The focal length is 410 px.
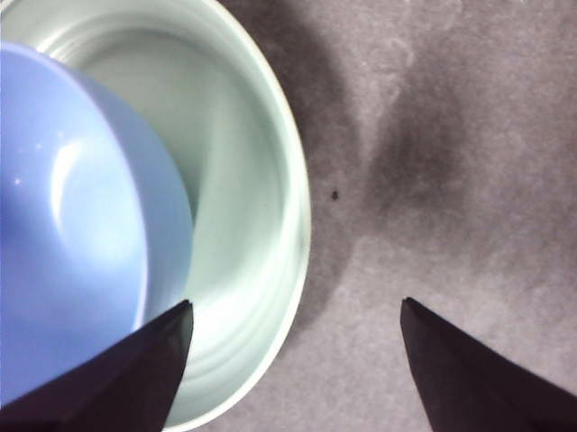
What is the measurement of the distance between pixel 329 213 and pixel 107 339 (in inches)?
4.31

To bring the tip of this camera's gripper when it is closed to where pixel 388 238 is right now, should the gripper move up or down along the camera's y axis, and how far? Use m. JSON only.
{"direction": "up", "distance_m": 0.020}

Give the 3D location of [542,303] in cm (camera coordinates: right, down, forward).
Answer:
(8.5, 3.1, 14.1)

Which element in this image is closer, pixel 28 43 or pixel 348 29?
pixel 348 29

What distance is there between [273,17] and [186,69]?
0.152ft

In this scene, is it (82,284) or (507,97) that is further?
(82,284)

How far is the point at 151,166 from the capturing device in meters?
0.138

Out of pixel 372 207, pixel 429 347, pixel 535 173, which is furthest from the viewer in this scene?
pixel 372 207

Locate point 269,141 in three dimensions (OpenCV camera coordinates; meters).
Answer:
(-0.011, -0.031, 0.171)

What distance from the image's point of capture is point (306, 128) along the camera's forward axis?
166 mm

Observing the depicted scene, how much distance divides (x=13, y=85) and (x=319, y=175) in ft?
0.396

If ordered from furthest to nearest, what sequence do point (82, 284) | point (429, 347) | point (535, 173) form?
1. point (82, 284)
2. point (535, 173)
3. point (429, 347)

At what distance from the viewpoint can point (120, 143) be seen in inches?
4.67

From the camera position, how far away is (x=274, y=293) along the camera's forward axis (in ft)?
0.555

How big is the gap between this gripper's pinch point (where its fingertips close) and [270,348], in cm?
3.8

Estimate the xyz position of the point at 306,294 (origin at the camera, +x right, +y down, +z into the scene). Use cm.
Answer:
(0.4, 3.4, 17.3)

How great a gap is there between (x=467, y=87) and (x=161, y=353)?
0.425ft

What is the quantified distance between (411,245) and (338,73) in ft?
0.239

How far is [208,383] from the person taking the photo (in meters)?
0.182

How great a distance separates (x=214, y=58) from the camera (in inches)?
7.04

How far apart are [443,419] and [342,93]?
4.60 inches

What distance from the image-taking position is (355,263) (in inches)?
6.44

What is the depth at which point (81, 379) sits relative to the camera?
0.079 meters

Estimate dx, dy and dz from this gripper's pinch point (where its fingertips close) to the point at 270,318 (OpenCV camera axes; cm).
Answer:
(-1.1, 1.2, 4.2)

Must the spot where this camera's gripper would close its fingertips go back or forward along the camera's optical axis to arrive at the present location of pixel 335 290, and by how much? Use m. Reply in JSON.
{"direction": "forward", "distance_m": 0.044}

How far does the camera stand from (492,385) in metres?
0.075

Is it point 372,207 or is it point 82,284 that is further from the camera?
point 82,284
